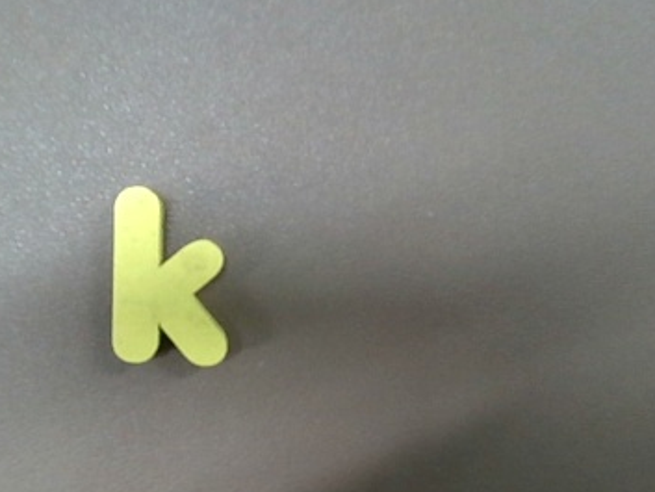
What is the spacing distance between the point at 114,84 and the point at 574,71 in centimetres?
9.3

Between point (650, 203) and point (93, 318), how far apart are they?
11.8cm

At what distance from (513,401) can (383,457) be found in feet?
0.099

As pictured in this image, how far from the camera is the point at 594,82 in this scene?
0.156 metres

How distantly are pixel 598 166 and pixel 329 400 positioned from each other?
73 mm

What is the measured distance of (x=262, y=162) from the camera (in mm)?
147

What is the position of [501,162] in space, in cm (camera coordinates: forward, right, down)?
(15.4, 3.5, -1.7)

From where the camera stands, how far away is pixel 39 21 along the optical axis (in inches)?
5.55

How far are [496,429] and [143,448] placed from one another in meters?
0.075

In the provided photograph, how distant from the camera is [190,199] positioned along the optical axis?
0.476ft

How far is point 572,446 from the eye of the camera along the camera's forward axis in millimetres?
157

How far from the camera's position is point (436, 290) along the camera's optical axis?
0.152 metres

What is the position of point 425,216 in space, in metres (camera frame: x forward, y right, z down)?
(0.152, 0.020, -0.006)

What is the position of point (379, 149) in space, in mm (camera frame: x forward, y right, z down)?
(150, 10, -19)

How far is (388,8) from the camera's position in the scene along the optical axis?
0.150 metres

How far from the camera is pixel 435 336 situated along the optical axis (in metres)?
0.152

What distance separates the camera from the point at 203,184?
145 mm

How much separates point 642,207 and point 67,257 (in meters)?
0.119
